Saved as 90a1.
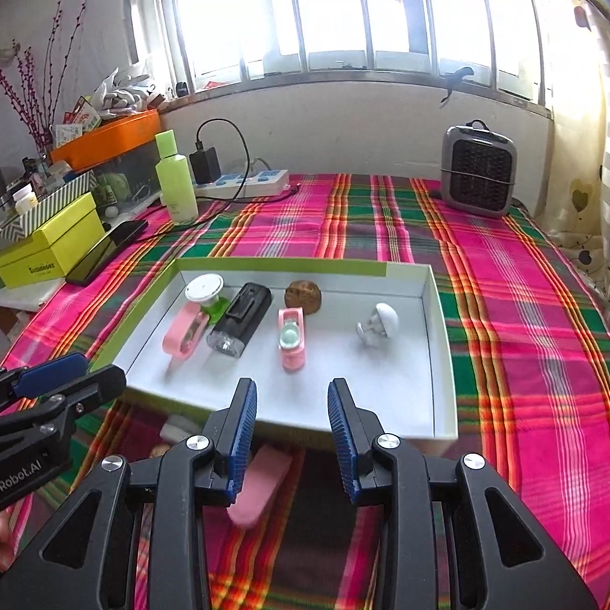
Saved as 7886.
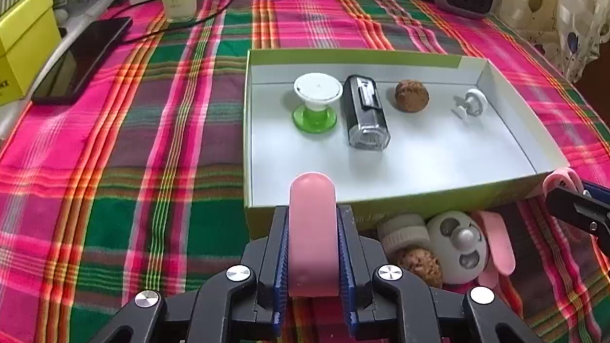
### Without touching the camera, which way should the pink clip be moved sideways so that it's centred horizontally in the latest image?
Left

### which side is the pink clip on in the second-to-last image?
Left

